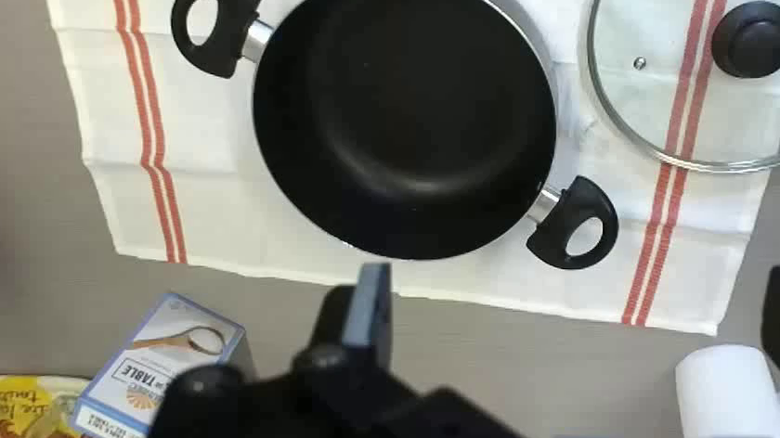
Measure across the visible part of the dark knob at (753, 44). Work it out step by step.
True size: about 5.5 cm
Edges: (753, 2), (753, 77)
Apparent size = 77 - 2 = 75 px
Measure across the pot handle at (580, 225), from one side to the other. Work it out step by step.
True size: about 6.1 cm
Edges: (545, 215), (616, 236)
Apparent size = sqrt((616 - 545)^2 + (236 - 215)^2) = 74 px
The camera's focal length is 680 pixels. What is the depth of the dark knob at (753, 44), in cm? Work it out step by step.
Depth = focal length * true size / apparent size = 680 * 5.5 / 75 = 49.9 cm
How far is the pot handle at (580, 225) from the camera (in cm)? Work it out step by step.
Depth = focal length * true size / apparent size = 680 * 6.1 / 74 = 56.1 cm
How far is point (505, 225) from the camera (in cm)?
58.9
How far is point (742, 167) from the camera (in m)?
0.61
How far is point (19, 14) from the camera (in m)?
0.66
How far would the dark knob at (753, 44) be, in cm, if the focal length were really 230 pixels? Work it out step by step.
Depth = focal length * true size / apparent size = 230 * 5.5 / 75 = 16.9 cm
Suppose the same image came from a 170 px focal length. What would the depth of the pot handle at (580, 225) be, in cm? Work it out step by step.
Depth = focal length * true size / apparent size = 170 * 6.1 / 74 = 14.0 cm
